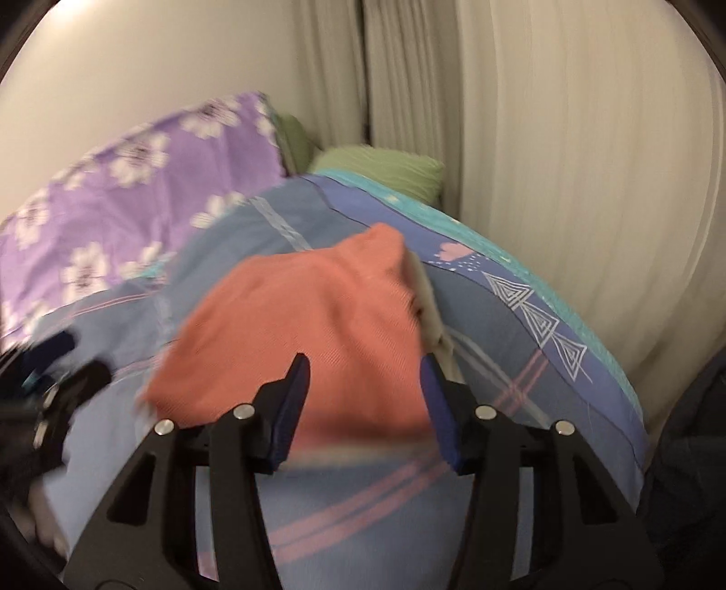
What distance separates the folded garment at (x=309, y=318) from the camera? The folded garment at (x=309, y=318) sits about 7 inches away.
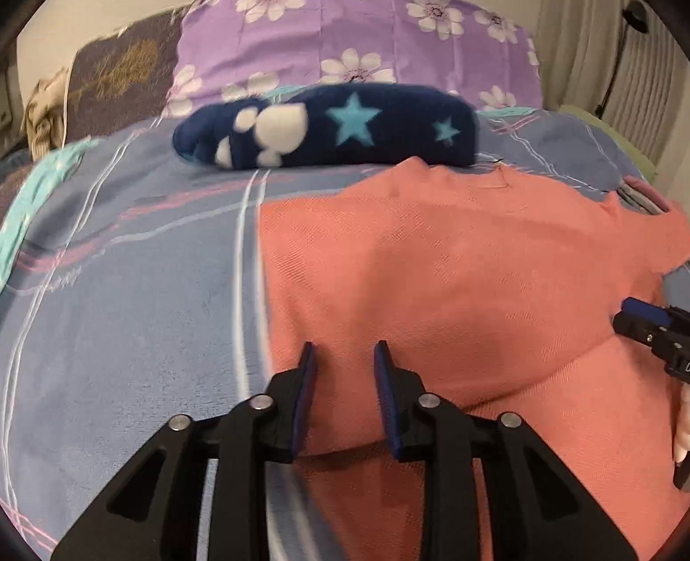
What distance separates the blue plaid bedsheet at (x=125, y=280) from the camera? The blue plaid bedsheet at (x=125, y=280) sits about 6 inches away.
